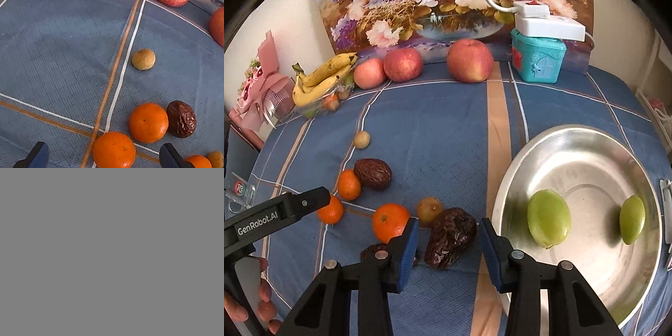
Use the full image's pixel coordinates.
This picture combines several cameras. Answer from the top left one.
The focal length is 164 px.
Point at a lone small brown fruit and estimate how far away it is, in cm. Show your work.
Location: (143, 59)
Opposite edges: (140, 49), (147, 69)
Span in pixels = √((147 − 140)² + (69 − 49)²) = 21 px
Real span ≈ 2.3 cm
Depth = focal length × real span ÷ span in pixels = 164 × 2.3 ÷ 21 = 18.0 cm
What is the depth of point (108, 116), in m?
0.157
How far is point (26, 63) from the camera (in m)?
0.158
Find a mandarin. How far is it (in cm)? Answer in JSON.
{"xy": [114, 152], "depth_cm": 12.1}
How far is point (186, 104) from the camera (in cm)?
14.3
